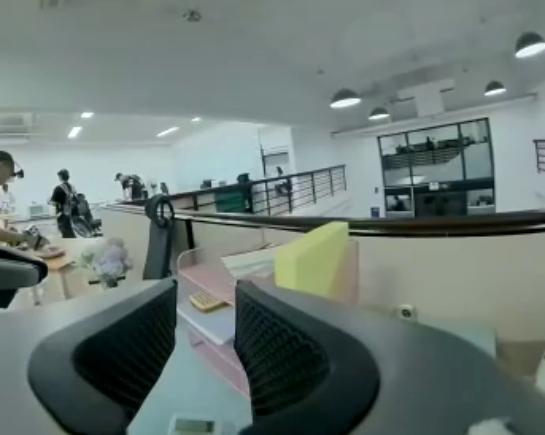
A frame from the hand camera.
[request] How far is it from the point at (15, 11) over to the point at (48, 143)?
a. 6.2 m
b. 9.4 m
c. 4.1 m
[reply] c
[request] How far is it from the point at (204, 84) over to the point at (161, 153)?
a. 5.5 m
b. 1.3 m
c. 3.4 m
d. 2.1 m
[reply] c
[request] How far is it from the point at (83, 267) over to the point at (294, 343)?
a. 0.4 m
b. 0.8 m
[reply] b
